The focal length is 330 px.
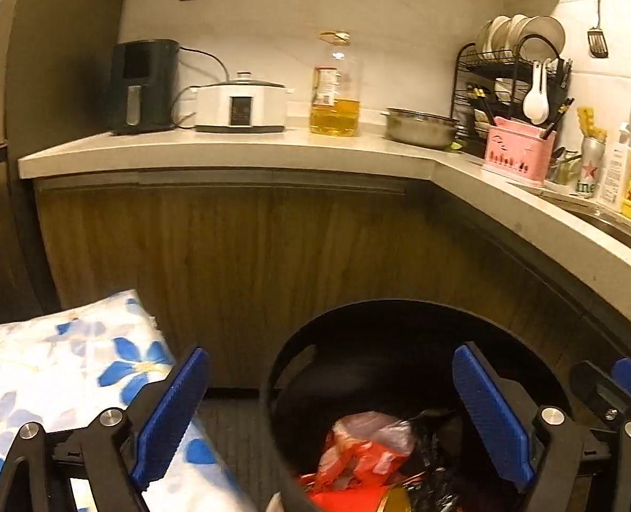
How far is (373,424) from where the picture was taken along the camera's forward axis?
293 mm

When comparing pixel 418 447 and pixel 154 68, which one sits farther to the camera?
pixel 154 68

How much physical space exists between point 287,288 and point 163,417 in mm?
717

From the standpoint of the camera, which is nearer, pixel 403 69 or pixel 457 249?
pixel 457 249

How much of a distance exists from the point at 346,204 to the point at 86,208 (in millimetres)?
607

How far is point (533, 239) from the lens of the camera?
363 mm

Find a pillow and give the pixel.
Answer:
[40,393]

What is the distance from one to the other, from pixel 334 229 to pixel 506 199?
0.39m

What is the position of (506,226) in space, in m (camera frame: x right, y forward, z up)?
(0.277, 0.420, 0.045)

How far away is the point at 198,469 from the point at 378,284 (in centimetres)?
66.6

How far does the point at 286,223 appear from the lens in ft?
2.34

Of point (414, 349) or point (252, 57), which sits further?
point (252, 57)

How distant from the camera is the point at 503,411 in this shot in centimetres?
6.6

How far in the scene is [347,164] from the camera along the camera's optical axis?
0.65 metres

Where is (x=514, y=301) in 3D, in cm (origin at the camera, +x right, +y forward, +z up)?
(30.4, 43.4, -6.9)

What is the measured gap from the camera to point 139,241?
684 mm

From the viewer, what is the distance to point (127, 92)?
753 mm

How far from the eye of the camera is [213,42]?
96.1 centimetres
